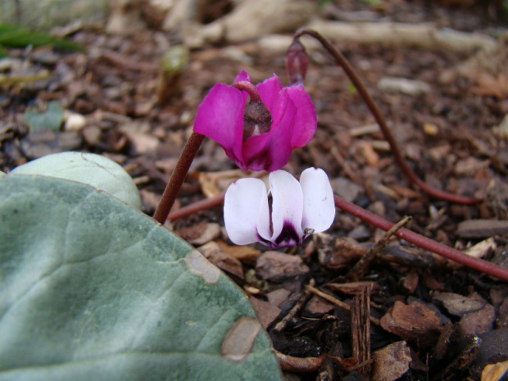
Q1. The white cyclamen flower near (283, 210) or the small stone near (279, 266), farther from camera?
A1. the small stone

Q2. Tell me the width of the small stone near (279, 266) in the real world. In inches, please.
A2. 0.2 inches

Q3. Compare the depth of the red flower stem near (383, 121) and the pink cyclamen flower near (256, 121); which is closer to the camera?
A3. the pink cyclamen flower

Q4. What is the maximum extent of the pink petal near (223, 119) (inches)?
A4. 0.5 inches

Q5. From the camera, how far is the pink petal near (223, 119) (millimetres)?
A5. 105 millimetres

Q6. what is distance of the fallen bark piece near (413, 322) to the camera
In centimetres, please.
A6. 12.4 centimetres

